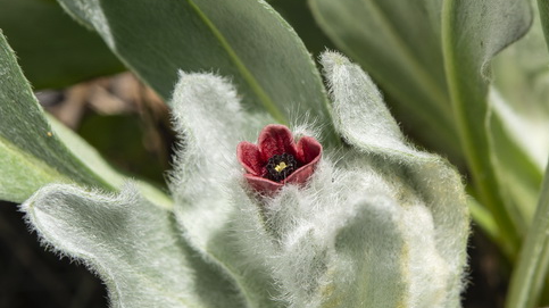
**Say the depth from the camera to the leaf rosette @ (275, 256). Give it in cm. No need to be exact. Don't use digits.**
Seventeen centimetres.

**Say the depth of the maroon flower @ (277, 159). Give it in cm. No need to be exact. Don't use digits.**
Seventeen centimetres.

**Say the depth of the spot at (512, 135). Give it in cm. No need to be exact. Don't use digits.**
Twenty-three centimetres.

